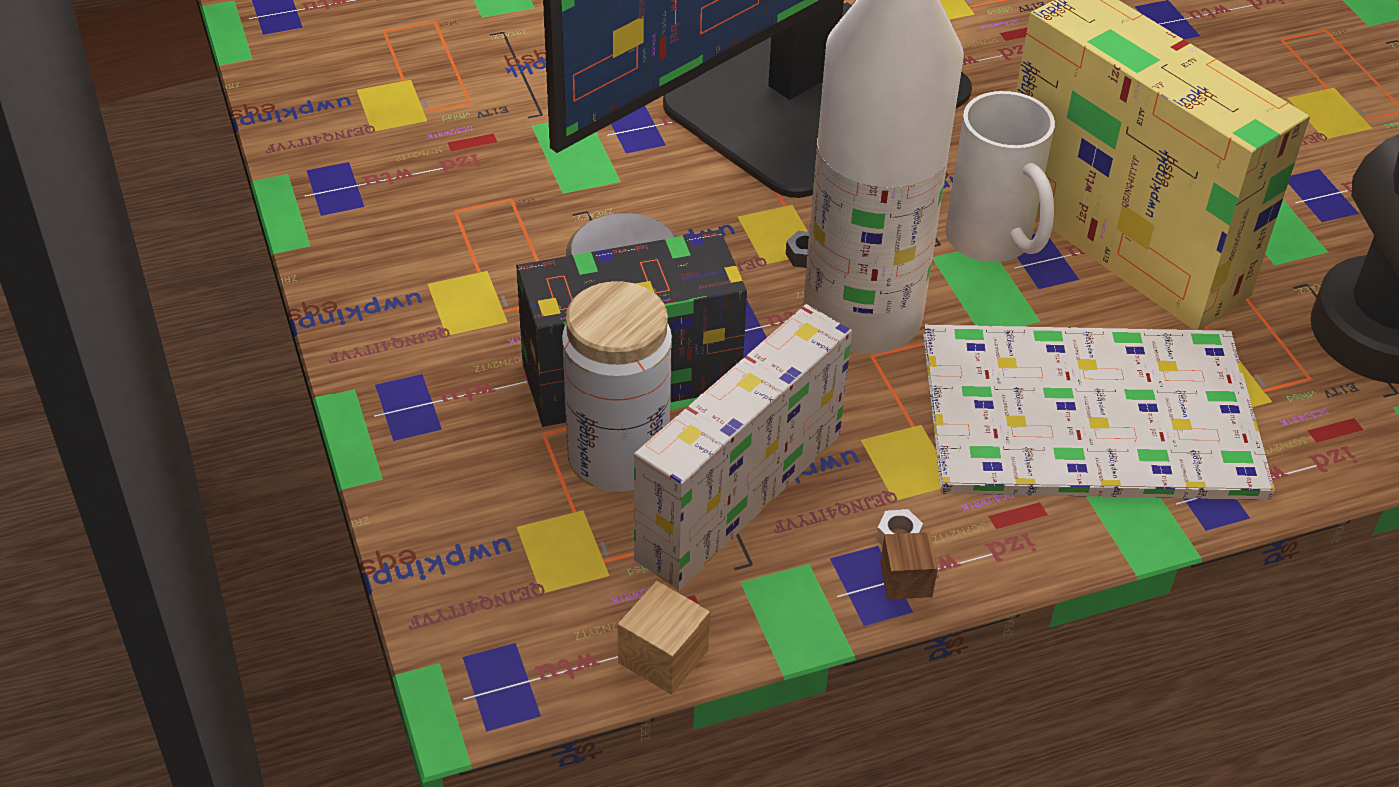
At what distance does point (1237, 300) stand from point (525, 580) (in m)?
0.571

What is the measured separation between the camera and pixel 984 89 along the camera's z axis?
154.4 centimetres

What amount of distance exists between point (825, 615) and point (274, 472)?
1.320 m

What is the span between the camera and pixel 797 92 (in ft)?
4.964

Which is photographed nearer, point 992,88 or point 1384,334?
point 1384,334

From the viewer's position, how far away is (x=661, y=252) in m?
1.253

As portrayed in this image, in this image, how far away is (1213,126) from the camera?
1.245 m

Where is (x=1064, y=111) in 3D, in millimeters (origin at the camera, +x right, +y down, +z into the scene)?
(266, -205, 1352)

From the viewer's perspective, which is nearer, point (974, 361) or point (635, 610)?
point (635, 610)

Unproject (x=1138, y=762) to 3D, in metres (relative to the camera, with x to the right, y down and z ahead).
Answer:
(0.490, 0.412, 2.072)

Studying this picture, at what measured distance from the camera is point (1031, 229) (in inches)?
54.91

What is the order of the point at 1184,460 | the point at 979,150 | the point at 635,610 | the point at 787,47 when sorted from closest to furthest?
1. the point at 635,610
2. the point at 1184,460
3. the point at 979,150
4. the point at 787,47

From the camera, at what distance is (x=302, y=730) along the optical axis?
2.075 metres

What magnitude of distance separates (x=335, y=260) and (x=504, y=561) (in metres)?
0.318

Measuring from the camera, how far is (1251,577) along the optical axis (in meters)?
2.256

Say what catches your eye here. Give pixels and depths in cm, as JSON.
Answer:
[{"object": "box", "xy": [738, 445], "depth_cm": 114.1}]

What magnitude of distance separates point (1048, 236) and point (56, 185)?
0.723 m

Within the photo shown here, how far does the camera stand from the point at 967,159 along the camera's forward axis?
134.7cm
